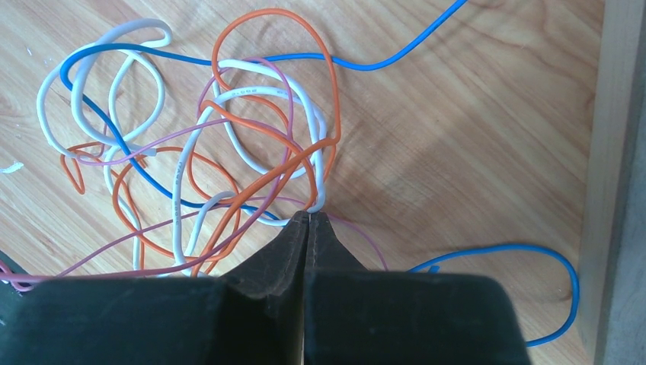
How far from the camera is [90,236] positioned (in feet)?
0.75

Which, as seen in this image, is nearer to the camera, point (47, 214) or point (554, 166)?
point (554, 166)

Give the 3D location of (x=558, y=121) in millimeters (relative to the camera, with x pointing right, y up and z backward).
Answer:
(79, 20, -107)

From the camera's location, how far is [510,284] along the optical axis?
0.14 metres

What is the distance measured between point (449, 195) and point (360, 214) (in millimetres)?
38

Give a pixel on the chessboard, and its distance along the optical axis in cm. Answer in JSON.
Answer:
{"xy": [617, 152], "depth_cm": 8.9}

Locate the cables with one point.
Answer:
(255, 93)

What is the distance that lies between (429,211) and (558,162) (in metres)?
0.05

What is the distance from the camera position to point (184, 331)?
0.101 ft

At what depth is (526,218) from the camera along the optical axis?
123mm

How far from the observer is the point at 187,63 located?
14.4 centimetres

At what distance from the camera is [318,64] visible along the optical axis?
125 millimetres

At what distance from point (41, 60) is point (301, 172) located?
155 mm

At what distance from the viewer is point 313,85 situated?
0.423 ft

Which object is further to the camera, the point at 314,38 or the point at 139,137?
the point at 139,137

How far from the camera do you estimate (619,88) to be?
8.6cm

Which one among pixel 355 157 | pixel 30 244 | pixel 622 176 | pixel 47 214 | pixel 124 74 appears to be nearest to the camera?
pixel 622 176

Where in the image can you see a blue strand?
(526, 248)

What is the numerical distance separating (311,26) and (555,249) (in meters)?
0.12

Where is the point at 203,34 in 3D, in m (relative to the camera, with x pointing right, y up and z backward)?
(-0.049, 0.061, -0.135)
